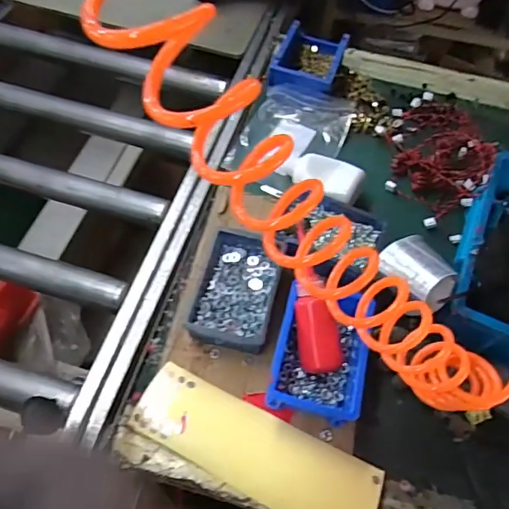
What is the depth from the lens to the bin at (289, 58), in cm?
78.8
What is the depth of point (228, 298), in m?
0.55
